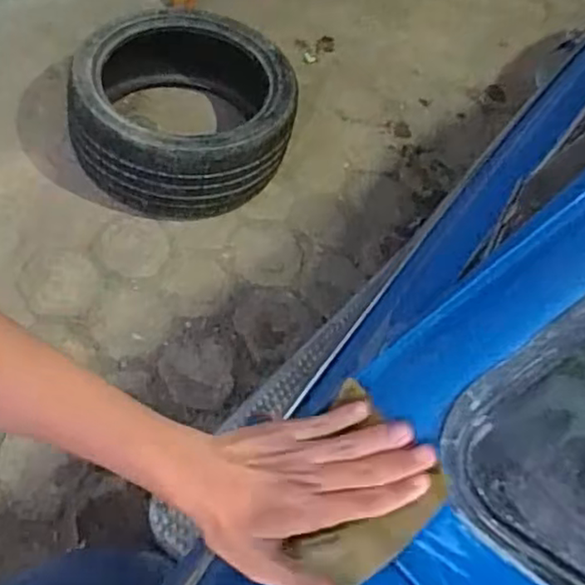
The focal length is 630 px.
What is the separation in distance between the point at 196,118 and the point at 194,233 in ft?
1.656

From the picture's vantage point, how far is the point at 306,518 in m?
0.499

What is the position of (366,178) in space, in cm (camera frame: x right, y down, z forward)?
(20.3, -34.8, 187.6)

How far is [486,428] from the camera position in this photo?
47.9 centimetres

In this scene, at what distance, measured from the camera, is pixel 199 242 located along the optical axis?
1613 millimetres

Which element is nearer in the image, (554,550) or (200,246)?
(554,550)

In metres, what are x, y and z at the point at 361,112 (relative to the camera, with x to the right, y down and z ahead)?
(0.208, -0.588, 2.015)

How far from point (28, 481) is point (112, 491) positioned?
0.556 ft

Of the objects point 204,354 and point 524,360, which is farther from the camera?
point 204,354

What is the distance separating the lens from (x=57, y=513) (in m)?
1.255

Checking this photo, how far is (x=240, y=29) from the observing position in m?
1.687

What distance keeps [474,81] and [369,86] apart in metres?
0.449

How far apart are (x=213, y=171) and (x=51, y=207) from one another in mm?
436

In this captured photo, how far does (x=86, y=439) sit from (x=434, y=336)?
0.259 meters

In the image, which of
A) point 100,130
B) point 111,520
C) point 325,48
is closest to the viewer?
point 111,520

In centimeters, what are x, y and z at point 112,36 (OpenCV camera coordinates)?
(-49.3, -70.5, 157.4)

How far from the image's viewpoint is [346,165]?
188.6 centimetres

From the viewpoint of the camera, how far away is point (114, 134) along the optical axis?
1426 mm

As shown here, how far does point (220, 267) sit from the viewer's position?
158.5cm

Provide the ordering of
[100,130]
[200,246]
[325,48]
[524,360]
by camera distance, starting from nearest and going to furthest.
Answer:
[524,360] → [100,130] → [200,246] → [325,48]

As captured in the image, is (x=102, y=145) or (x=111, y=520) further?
(x=102, y=145)

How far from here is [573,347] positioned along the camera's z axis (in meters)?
0.441

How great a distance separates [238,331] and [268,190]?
1.526 feet
